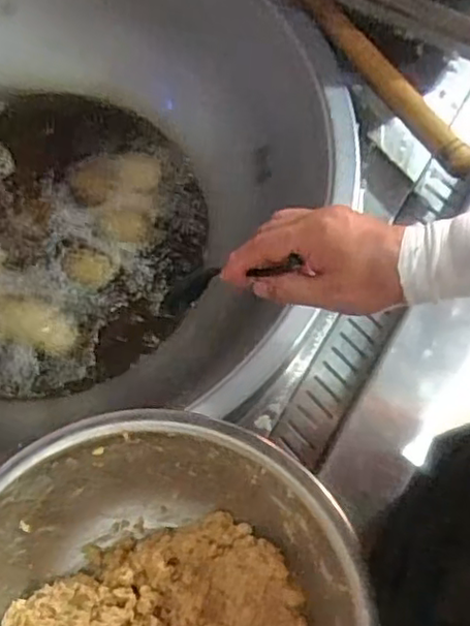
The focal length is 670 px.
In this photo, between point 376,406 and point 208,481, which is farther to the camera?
point 376,406

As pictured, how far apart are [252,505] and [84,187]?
540 mm

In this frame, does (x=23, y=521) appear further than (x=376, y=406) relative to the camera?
No

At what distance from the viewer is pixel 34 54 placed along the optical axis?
0.99 metres

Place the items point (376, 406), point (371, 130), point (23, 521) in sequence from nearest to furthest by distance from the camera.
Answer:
point (23, 521) < point (376, 406) < point (371, 130)

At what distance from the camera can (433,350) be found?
71.2cm

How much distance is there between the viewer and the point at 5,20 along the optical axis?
97.0 cm

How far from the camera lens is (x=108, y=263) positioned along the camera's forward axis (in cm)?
90.7

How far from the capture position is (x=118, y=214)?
940 mm

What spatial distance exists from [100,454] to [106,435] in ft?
0.10

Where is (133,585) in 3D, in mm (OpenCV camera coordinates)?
(-90, 244, 562)

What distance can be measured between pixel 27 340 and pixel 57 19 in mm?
447

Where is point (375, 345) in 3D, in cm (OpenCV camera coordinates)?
(15.0, 4.1, 74.8)

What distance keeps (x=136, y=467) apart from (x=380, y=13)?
2.180ft

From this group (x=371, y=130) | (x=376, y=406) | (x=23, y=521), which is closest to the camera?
(x=23, y=521)

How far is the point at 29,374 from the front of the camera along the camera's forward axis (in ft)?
2.76

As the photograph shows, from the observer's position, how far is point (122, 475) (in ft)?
2.01

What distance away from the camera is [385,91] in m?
0.84

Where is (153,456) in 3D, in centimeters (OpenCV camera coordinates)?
(-7.5, 13.3, 59.4)

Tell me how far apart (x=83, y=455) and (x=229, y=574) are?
0.17 meters

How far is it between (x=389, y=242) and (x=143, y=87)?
595mm

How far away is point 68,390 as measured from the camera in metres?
0.83

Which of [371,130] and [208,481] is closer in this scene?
[208,481]
